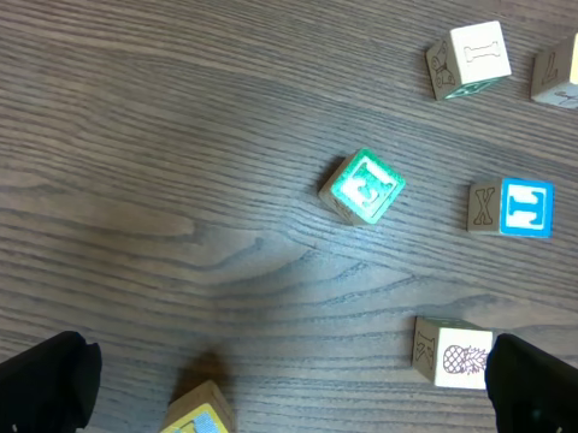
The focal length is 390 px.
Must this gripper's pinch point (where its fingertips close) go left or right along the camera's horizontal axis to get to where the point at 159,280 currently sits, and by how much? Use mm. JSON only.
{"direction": "left", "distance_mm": 70}

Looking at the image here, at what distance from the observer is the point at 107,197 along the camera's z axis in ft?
0.710

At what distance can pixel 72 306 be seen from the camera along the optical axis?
0.211 metres

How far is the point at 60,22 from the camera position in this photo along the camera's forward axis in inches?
8.57

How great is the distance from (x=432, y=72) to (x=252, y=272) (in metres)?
0.162

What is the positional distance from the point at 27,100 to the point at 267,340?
192 millimetres

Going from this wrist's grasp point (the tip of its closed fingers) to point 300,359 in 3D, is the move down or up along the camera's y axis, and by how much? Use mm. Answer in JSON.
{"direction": "down", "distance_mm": 48}

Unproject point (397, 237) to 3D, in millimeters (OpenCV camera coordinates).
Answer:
(65, 13, 236)

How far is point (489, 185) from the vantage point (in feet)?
0.730

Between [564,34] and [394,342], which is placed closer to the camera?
[394,342]

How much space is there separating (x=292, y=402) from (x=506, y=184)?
0.170 meters

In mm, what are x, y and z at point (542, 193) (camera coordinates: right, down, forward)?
(138, -13, 215)

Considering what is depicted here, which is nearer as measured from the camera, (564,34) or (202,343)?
(202,343)

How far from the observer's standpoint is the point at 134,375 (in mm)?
214

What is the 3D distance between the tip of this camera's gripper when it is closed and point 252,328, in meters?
0.133

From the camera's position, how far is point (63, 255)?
212 mm

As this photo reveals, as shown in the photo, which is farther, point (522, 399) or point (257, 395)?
point (257, 395)

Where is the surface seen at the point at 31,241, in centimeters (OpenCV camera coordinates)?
(-14.1, 1.4, 21.0)

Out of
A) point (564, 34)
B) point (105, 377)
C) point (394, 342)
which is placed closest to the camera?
point (105, 377)

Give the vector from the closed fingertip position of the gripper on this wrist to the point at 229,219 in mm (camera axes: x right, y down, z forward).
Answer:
(-31, -32, 129)

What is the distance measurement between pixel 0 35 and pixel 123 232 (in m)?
0.130

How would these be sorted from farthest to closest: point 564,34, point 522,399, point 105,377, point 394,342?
1. point 564,34
2. point 394,342
3. point 105,377
4. point 522,399

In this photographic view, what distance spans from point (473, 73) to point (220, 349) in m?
0.207

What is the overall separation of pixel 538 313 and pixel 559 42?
163mm

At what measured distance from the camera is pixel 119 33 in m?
0.221

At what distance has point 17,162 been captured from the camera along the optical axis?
0.692ft

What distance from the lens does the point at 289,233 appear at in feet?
0.748
